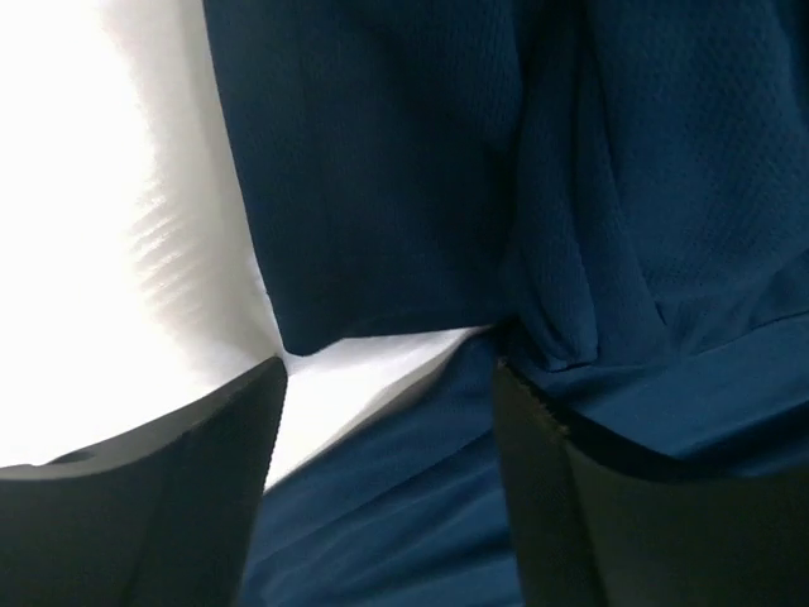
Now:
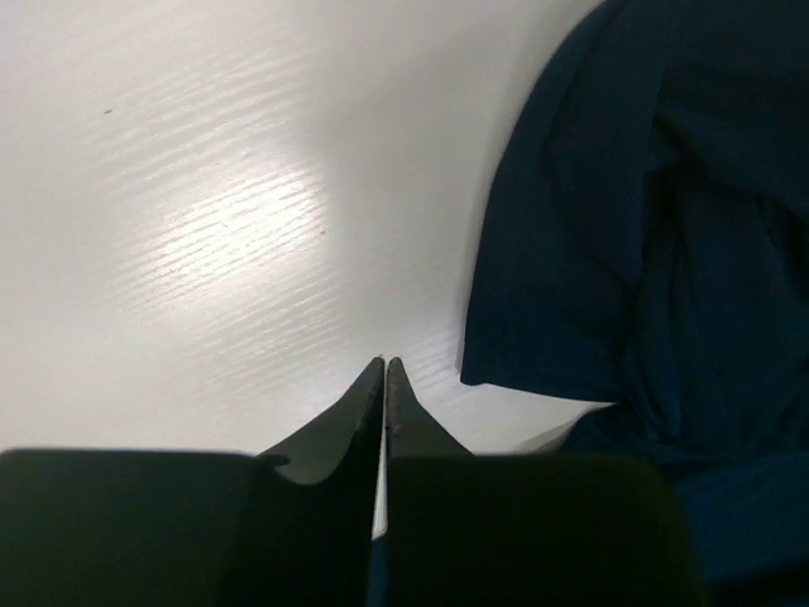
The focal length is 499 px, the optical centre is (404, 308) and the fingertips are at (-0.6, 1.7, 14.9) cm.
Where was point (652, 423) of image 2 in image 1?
[549, 346]
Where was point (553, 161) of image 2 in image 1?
out of view
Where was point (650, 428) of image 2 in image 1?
[548, 353]
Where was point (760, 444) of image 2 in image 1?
[699, 341]
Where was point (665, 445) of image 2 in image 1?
[575, 369]
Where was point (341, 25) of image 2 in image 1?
out of view
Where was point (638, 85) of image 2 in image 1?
out of view
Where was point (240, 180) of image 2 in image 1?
out of view
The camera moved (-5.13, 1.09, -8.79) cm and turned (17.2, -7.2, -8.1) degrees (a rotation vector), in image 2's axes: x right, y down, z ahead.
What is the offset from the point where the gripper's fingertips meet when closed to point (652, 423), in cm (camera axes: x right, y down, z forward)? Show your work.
Match in image 1: (549, 346)
Lens distortion: small
Without the rotation = (549, 346) rotated by (-17.2, 7.2, 8.1) degrees = (616, 539)
Parallax in y = 539 - 423 = 116 px
Pixels from centre = 539 - 308 = 231 px
Depth = (focal length · move down - pixels from centre · move ahead) / parallax = (499 · 1.09 - 231 · (-8.79)) / 116 = (543.91 - (-2030.49)) / 116 = 2574.4 / 116 = 22.2 cm
Right of the camera ≈ 11.2 cm
Down from the camera ≈ 5.2 cm
From the fingertips = (right, down, depth) - fingertips = (11.2, 5.2, 22.2) - (-0.6, 1.7, 14.9) = (11.8, 3.5, 7.3) cm
Between the fingers? no
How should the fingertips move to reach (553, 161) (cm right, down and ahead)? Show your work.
Match in image 1: out of view, so can't triangulate
Depth by eye ≈ 18.4 cm
Right of the camera = (x - centre x) · depth / focal length = (553 - 404) · 18.4 / 499 = 5.5 cm
Down from the camera = (y - centre y) · depth / focal length = (161 - 308) · 18.4 / 499 = -5.4 cm
From the fingertips = (right, down, depth) - fingertips = (5.5, -5.4, 18.4) - (-0.6, 1.7, 14.9) = (6.1, -7.1, 3.5) cm
Between the fingers? no
